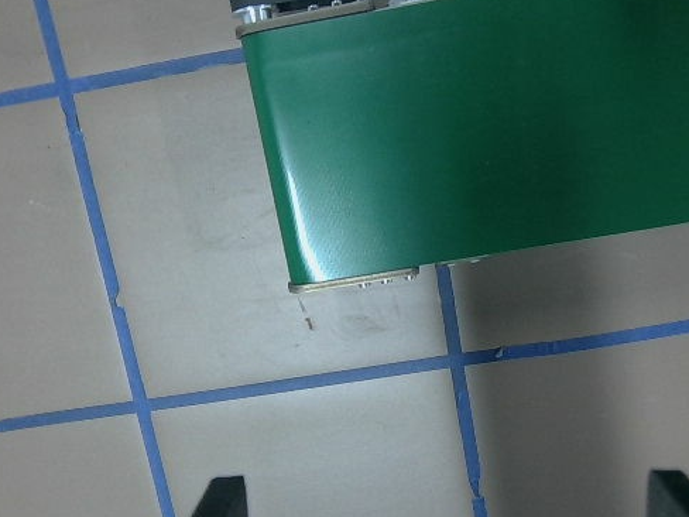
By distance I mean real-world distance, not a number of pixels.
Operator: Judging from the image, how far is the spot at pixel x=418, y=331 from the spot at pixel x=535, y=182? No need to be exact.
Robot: approx. 151 millimeters
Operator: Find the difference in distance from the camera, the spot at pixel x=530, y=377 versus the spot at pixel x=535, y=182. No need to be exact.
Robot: approx. 97 millimeters
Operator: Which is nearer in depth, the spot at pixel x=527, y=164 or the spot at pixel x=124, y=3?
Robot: the spot at pixel x=527, y=164
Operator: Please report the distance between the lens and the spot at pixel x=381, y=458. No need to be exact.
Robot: approx. 498 millimeters
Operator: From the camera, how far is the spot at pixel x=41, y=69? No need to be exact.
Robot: approx. 467 millimeters
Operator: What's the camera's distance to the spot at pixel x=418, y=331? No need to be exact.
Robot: approx. 476 millimeters
